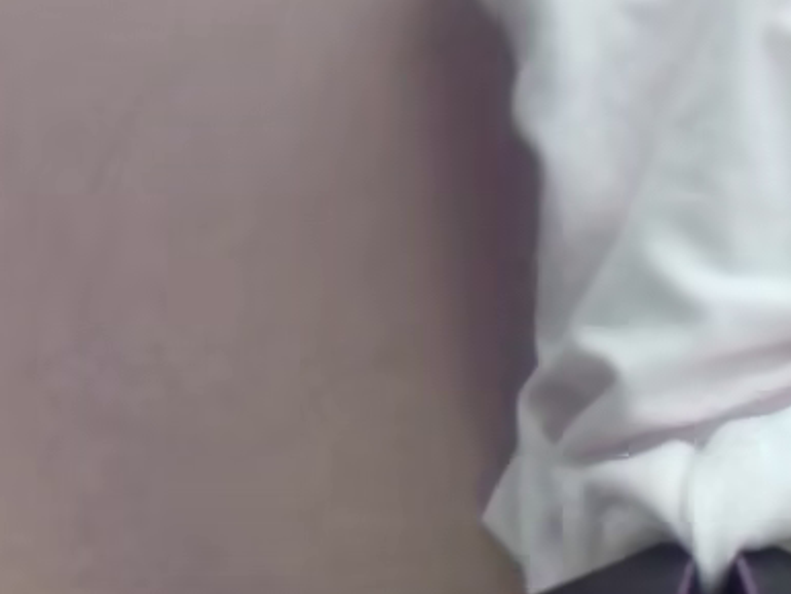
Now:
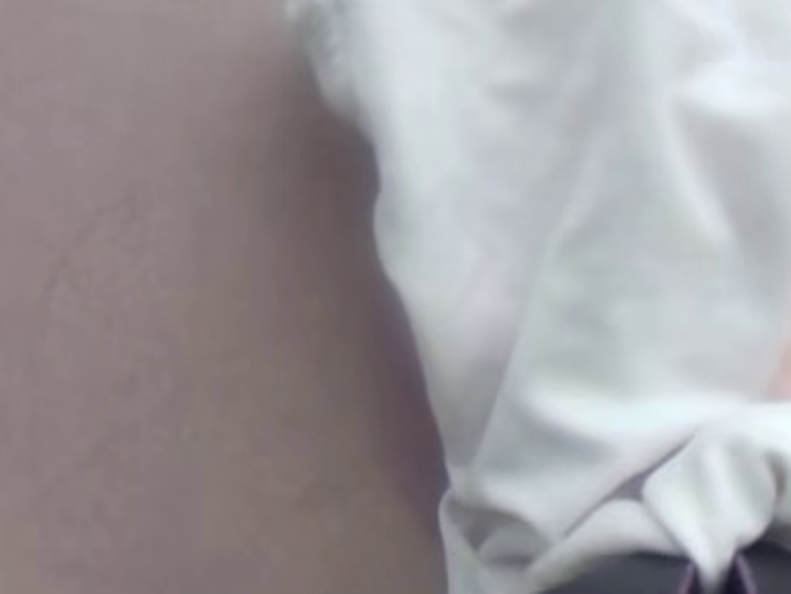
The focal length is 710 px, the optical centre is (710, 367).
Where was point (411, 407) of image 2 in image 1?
[504, 289]
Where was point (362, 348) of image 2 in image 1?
[465, 224]
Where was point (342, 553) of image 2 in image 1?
[410, 439]
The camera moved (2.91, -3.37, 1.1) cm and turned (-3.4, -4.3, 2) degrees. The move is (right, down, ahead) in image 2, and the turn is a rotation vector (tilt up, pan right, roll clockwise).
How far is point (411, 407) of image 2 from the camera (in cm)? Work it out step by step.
In image 1: (504, 289)
Lens distortion: too large to triangulate
Depth ≈ 14.3 cm
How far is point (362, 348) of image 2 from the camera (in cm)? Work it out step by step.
In image 1: (465, 224)
Lens distortion: too large to triangulate
Depth ≈ 13.5 cm
